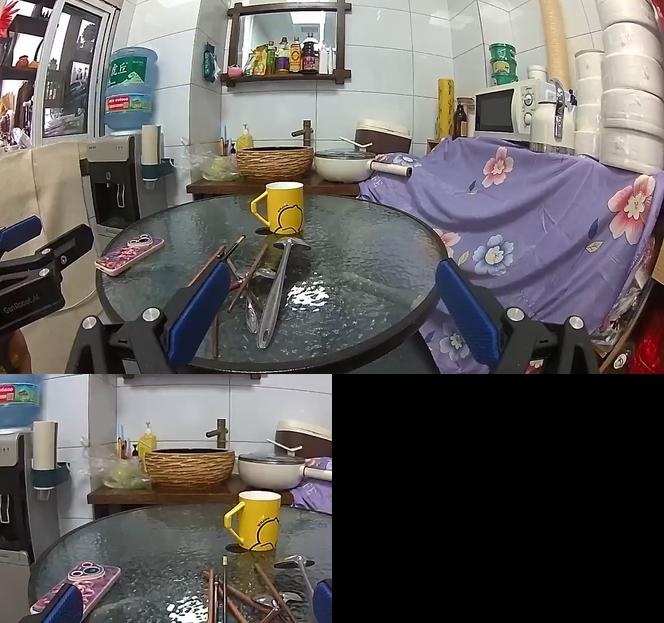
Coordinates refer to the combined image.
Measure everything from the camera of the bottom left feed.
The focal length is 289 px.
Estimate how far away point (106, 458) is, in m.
1.11
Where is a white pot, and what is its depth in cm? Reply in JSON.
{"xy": [270, 470], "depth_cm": 106.4}
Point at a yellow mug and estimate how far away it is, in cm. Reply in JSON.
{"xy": [255, 520], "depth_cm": 54.2}
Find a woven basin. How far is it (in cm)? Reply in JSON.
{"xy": [188, 464], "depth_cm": 107.4}
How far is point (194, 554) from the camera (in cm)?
54.2
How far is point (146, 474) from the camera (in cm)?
119.1
